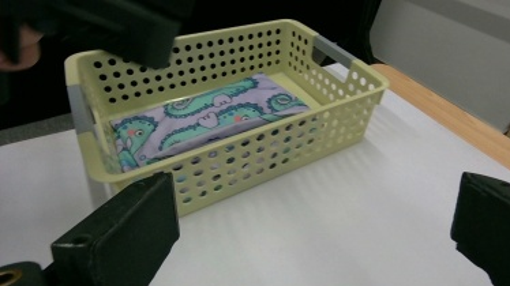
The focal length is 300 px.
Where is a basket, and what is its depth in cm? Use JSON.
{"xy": [273, 149], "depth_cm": 28.4}
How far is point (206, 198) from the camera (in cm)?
27.9
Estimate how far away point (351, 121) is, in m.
0.325
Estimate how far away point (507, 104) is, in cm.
122.6
